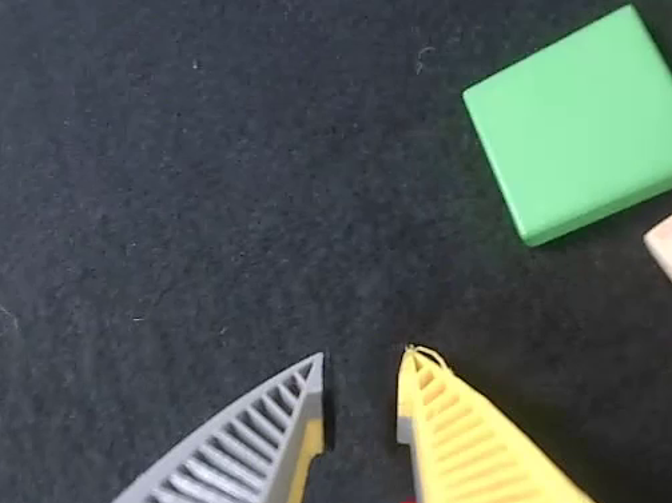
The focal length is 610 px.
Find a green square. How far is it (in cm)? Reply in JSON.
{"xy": [588, 122], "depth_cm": 11.6}
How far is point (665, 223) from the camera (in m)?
0.107
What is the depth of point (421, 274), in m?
0.133
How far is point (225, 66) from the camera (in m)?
0.175
